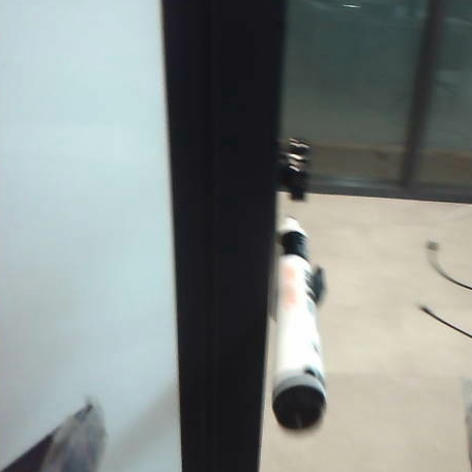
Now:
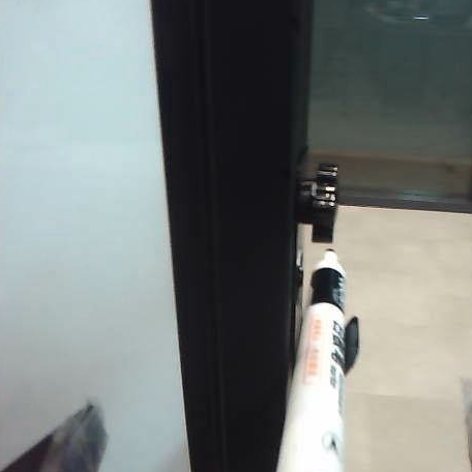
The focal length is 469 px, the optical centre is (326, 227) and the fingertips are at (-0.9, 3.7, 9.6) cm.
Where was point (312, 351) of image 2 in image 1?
[289, 288]
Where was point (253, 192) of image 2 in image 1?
[245, 158]
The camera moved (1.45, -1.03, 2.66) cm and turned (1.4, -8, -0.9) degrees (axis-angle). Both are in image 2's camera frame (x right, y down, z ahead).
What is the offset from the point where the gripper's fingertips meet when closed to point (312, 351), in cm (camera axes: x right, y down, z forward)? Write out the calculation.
In image 1: (289, 288)
Lens distortion: small
With the camera's turn undone = (289, 288) rotated by (-1.4, 8, 0.9) degrees = (354, 300)
Parallax in y = 300 − 351 = -51 px
Pixels from centre = 300 − 227 = 73 px
Depth = (focal length × move down − pixels from centre × move ahead) ÷ parallax = (469 × (-1.03) − 73 × 2.66) ÷ (-51) = (-483.07 − 194.18) ÷ (-51) = -677.25 ÷ (-51) = 13.3 cm
Right of the camera = (x − centre x) × depth ÷ focal length = (312 − 326) × 13.3 ÷ 469 = -0.4 cm
Down from the camera = (y − centre y) × depth ÷ focal length = (351 − 227) × 13.3 ÷ 469 = 3.5 cm
From the fingertips = (right, down, depth) − fingertips = (-0.4, 3.5, 13.3) − (-0.9, 3.7, 9.6) = (0.5, -0.2, 3.7) cm
Is that point where the fingertips would close? no
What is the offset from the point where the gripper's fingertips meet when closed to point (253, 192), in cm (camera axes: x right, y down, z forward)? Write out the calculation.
In image 1: (245, 158)
Lens distortion: small
With the camera's turn undone = (245, 158) rotated by (-1.4, 8, 0.9) degrees = (312, 170)
Parallax in x = 312 − 253 = 59 px
Pixels from centre = 312 − 326 = -14 px
Depth = (focal length × move right − pixels from centre × move ahead) ÷ parallax = (469 × 1.45 − (-14) × 2.66) ÷ 59 = (680.05 − (-37.24)) ÷ 59 = 717.29 ÷ 59 = 12.2 cm
Right of the camera = (x − centre x) × depth ÷ focal length = (253 − 326) × 12.2 ÷ 469 = -1.9 cm
Down from the camera = (y − centre y) × depth ÷ focal length = (192 − 227) × 12.2 ÷ 469 = -0.9 cm
From the fingertips = (right, down, depth) − fingertips = (-1.9, -0.9, 12.2) − (-0.9, 3.7, 9.6) = (-1.0, -4.6, 2.6) cm
Is that point where the fingertips would close? no
